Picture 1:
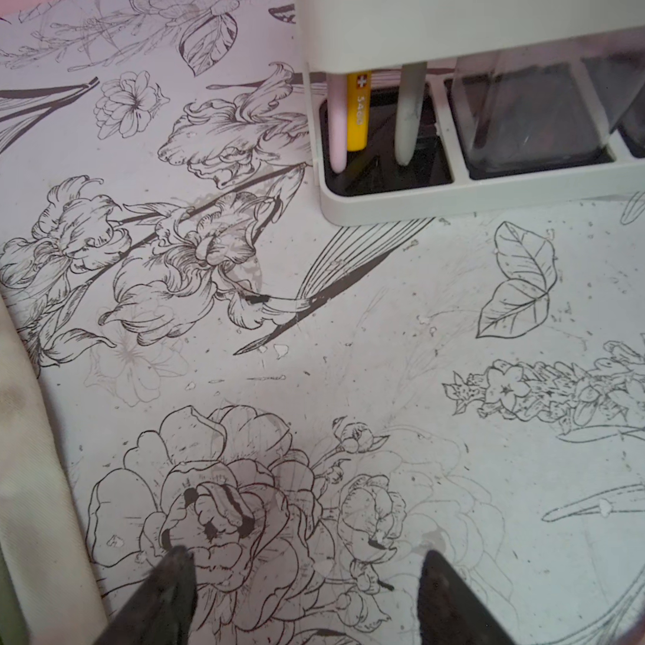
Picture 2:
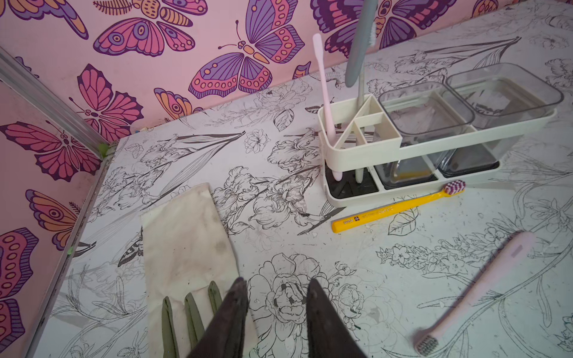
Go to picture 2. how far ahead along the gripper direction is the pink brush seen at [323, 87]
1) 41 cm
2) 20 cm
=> 2
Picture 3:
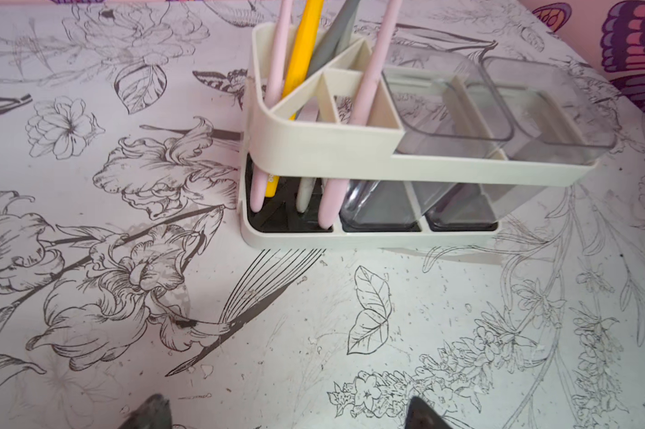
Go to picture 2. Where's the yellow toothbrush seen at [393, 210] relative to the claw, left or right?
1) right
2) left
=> 1
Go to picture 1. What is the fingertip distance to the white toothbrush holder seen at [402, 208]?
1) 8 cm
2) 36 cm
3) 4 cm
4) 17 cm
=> 4
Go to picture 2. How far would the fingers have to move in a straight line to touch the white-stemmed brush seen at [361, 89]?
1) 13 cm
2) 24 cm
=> 2
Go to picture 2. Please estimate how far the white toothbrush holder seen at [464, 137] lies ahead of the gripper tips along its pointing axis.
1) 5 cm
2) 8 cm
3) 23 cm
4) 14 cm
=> 4
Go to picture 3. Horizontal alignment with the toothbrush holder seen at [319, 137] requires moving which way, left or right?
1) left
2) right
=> 2
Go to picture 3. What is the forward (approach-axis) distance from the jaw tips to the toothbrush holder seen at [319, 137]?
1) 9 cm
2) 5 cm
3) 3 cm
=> 1
